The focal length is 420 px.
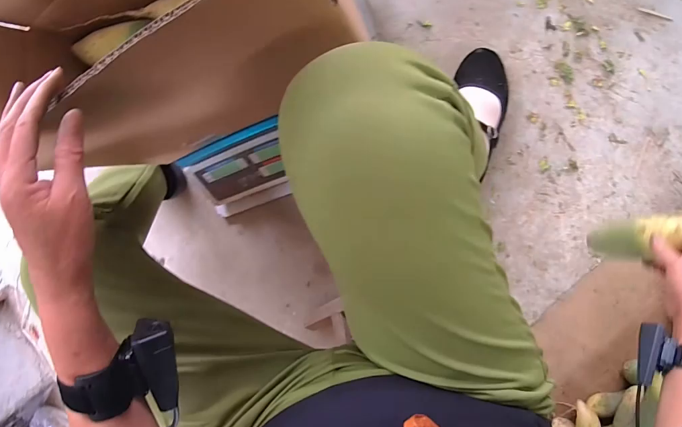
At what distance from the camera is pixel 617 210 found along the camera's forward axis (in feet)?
1.95

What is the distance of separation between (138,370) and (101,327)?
0.139 feet

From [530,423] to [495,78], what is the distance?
0.48m

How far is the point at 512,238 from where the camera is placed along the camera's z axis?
64.2 cm

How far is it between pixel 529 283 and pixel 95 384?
64.8cm

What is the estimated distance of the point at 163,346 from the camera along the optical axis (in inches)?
10.68

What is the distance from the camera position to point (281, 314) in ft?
2.46

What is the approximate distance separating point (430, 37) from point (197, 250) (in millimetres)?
564

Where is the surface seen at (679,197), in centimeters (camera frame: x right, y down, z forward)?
(60.5, -4.6, 56.6)

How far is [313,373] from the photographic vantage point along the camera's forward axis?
35.7 cm

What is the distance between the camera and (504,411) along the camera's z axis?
295 mm

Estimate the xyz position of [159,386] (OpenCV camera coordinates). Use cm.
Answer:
(-14.6, 12.7, 27.8)

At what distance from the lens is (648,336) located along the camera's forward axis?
0.35 meters

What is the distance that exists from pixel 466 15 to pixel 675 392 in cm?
61.4

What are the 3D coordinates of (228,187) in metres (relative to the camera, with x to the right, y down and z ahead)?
(-0.190, -0.046, 0.682)

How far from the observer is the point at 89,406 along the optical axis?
22.7 centimetres

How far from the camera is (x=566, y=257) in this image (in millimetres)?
628
